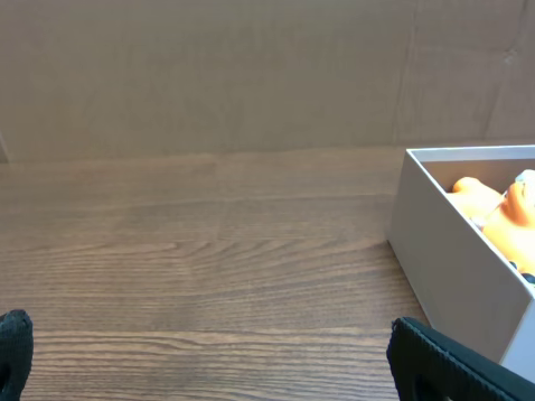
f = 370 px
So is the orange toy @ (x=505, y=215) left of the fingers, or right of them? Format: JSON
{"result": "right"}
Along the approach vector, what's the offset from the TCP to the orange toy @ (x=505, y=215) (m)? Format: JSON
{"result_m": 0.18}
